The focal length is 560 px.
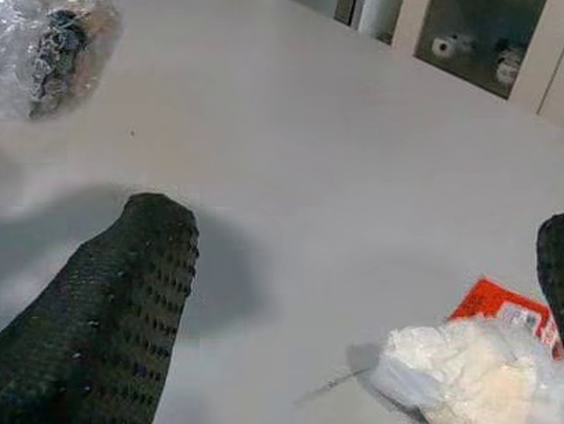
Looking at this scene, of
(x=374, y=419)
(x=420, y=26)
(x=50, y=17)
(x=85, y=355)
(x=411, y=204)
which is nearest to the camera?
(x=85, y=355)

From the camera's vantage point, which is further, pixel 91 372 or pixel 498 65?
pixel 498 65

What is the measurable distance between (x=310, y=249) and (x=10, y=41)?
6.44 inches

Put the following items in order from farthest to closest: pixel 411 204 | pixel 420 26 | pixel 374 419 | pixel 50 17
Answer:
pixel 420 26 > pixel 411 204 > pixel 374 419 > pixel 50 17

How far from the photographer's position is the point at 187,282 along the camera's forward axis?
97 mm

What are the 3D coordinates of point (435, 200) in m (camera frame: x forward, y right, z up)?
(0.356, 0.100, 0.007)

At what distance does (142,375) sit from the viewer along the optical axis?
76mm

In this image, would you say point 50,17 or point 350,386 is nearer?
point 50,17

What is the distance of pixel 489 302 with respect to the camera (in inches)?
10.58

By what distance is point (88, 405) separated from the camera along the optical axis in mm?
64

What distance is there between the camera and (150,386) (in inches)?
3.09

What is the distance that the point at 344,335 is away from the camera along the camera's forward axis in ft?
0.788

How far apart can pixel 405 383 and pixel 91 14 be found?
16.5cm

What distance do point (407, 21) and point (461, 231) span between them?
32.85 inches

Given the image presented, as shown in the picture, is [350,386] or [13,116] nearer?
[13,116]

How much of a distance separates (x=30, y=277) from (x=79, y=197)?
0.063m

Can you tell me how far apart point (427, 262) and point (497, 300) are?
41 millimetres

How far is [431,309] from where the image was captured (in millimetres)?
262

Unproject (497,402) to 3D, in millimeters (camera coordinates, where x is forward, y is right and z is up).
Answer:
(191, 75, -66)

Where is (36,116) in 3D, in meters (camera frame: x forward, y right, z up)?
(0.179, -0.076, 0.030)

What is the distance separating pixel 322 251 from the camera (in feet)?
0.931

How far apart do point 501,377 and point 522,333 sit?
2.1 centimetres

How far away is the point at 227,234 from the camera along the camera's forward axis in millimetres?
282
